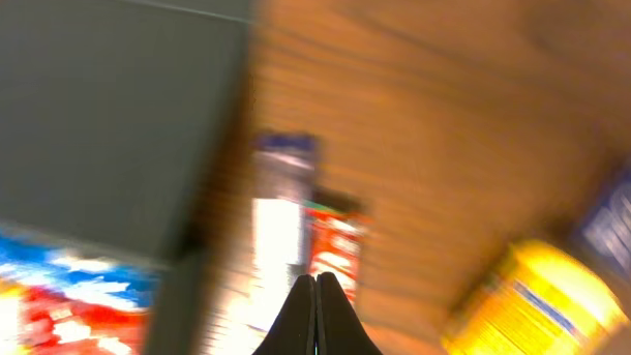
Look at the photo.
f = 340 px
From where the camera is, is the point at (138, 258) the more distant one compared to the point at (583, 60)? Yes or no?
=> no
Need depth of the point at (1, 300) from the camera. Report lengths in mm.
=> Estimated at 222 mm.
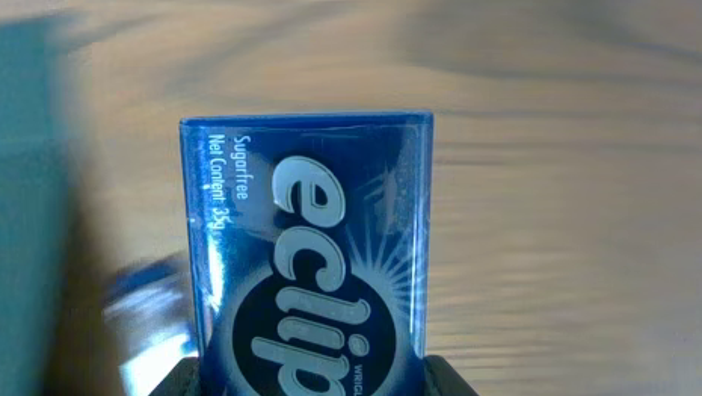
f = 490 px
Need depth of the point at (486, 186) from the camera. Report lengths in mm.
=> Estimated at 278 mm.
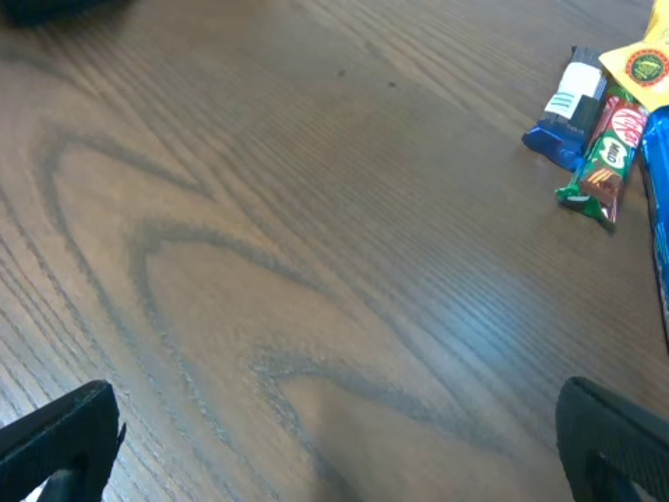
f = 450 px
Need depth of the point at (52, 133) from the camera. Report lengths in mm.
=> Estimated at 272 mm.
